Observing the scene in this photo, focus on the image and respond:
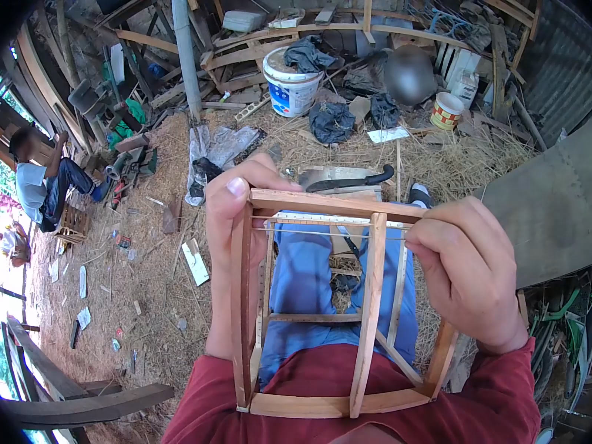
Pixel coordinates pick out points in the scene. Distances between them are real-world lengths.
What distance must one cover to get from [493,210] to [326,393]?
1008 millimetres

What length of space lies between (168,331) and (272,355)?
72.4 centimetres

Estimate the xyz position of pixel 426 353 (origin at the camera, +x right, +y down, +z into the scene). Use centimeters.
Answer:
(54.7, 55.9, 72.4)

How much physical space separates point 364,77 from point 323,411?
152.1 centimetres

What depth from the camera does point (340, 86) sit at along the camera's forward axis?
1244 millimetres

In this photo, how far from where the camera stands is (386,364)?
304 mm

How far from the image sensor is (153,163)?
112.4 cm

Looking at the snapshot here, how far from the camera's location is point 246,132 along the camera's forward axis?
116.4 centimetres

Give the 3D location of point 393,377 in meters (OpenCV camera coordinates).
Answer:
(0.133, 0.217, 0.239)

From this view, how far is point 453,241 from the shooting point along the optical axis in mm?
115

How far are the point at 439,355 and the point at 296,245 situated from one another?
0.374m

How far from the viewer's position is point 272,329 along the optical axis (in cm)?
44.7

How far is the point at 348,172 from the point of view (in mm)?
829

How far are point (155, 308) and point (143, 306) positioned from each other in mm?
85

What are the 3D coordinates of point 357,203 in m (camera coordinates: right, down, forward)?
(0.047, -0.014, 0.171)

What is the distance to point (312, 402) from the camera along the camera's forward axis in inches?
7.05

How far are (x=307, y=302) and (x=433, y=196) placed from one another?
855 mm

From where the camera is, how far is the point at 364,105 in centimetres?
113.6
